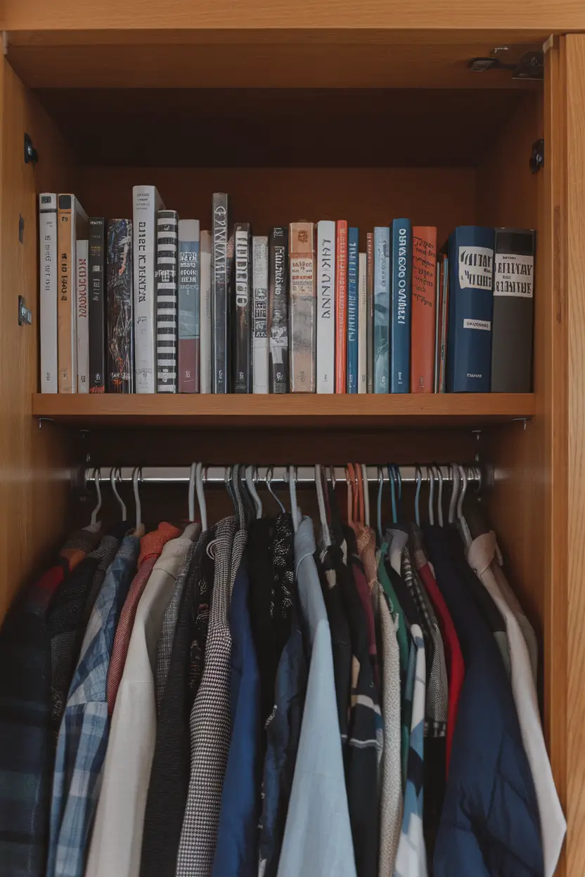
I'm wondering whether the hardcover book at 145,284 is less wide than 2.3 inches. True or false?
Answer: true
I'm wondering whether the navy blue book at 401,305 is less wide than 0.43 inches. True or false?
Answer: false
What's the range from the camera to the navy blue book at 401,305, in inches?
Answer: about 53.0 inches
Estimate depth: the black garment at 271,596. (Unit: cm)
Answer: about 127.4 centimeters
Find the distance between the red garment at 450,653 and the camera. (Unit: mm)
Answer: about 1273 millimeters
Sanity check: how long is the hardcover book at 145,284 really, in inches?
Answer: about 10.4 inches
